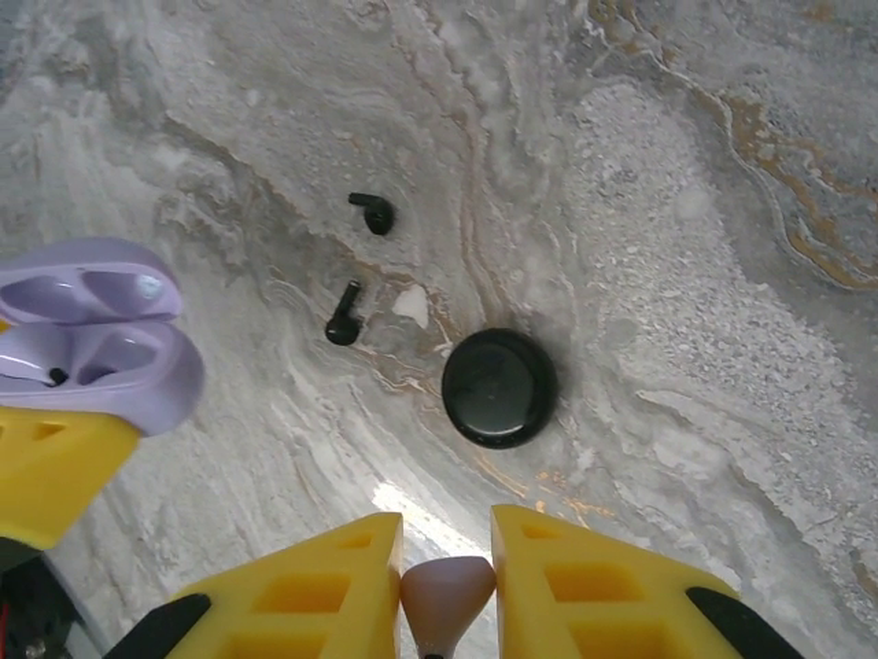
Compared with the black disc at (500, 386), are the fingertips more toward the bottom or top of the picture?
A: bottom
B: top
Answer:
A: bottom
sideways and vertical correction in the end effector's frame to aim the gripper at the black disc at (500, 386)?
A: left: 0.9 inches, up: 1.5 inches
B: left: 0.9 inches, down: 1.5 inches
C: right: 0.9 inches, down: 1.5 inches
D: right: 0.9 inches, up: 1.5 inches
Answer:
C: right: 0.9 inches, down: 1.5 inches
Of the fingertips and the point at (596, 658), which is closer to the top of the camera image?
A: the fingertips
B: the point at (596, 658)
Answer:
A: the fingertips
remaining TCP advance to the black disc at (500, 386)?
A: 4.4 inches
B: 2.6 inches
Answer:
A: 4.4 inches
